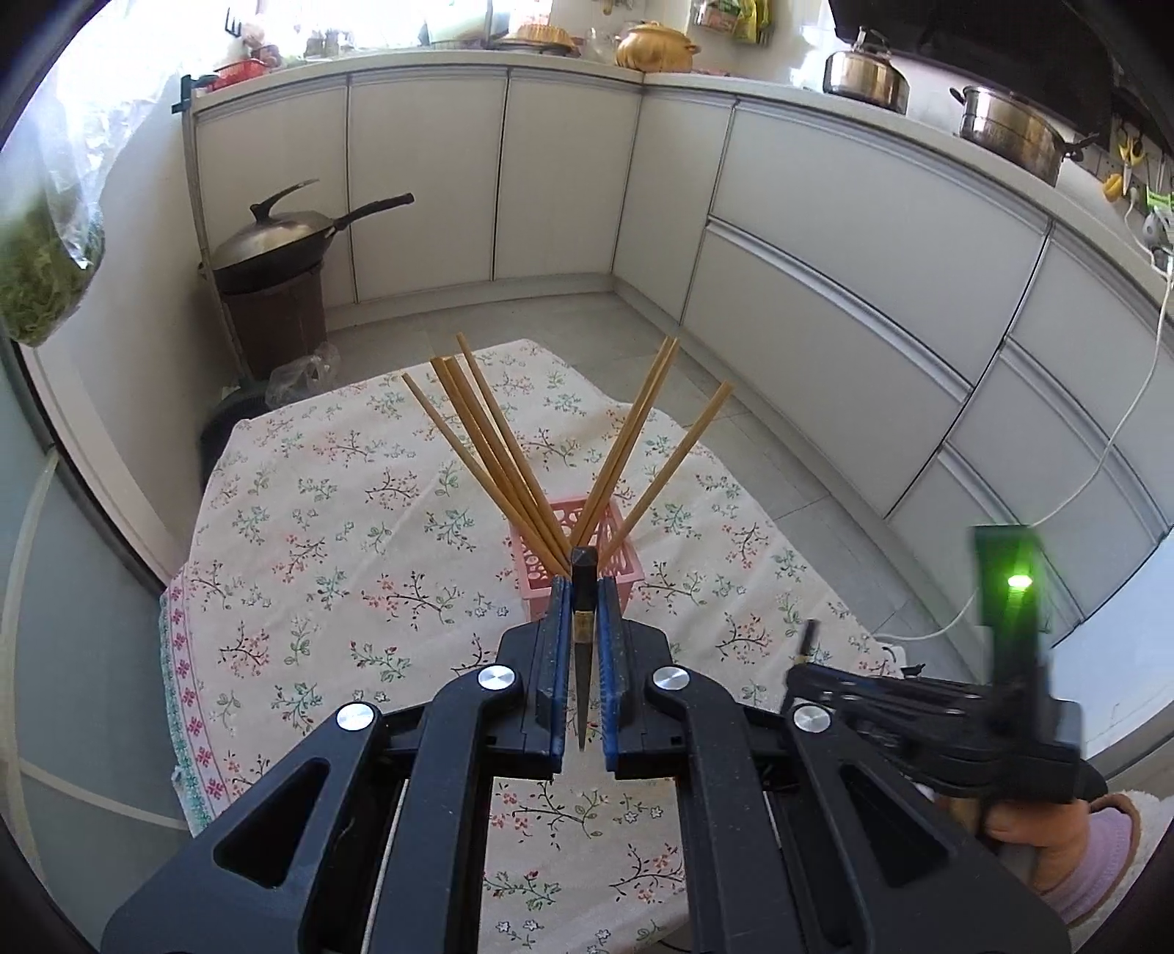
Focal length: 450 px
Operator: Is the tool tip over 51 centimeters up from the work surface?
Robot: no
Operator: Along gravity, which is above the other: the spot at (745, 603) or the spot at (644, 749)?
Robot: spot at (644, 749)
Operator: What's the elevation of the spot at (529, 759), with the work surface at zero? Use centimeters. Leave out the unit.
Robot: 25.8
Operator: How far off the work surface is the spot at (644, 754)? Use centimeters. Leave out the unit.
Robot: 26.2
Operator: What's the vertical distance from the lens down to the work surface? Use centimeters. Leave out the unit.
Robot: 33.9
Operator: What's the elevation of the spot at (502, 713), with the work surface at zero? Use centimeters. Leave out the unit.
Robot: 25.4
